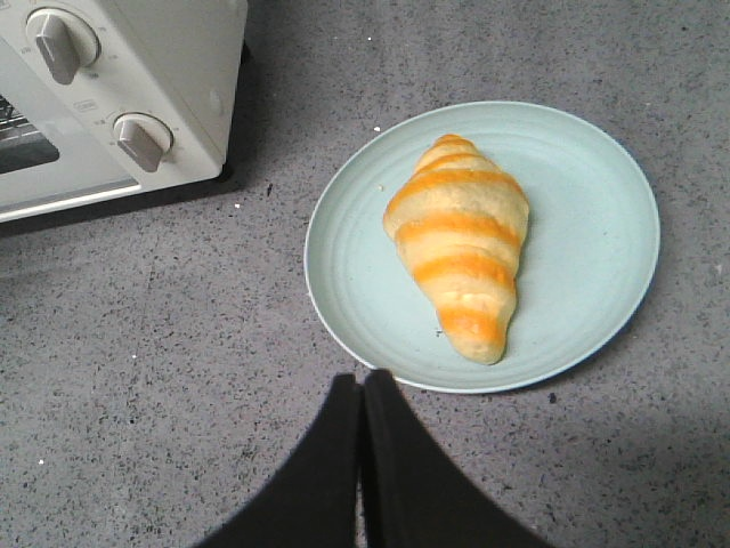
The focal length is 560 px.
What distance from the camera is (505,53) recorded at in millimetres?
434

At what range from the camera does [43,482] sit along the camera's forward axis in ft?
1.113

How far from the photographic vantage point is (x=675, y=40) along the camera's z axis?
1.293 ft

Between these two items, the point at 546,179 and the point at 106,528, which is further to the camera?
the point at 546,179

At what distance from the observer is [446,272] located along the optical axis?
30.0 cm

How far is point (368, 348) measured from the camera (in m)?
0.319

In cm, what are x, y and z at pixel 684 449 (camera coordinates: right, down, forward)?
(14.8, 8.6, 25.9)

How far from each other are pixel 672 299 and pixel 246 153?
0.316 metres

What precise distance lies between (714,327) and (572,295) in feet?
0.224

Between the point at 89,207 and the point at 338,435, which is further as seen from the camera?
the point at 89,207

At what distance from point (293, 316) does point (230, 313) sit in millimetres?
45

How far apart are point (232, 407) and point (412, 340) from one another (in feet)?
0.373

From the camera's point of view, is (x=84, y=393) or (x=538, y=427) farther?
(x=84, y=393)

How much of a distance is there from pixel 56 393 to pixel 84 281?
8.7cm

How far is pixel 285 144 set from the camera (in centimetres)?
44.6

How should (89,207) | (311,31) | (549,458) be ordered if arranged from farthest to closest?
(311,31) → (89,207) → (549,458)

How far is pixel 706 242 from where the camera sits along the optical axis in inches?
12.17

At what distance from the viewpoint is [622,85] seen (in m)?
0.385

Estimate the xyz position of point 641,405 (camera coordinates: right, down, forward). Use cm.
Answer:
(13.5, 7.0, 27.4)

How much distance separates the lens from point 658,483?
255 mm

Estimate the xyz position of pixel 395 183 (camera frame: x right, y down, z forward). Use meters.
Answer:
(0.023, -0.053, 0.386)

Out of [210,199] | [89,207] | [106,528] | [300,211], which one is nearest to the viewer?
[106,528]

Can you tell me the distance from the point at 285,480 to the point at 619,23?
44.7cm
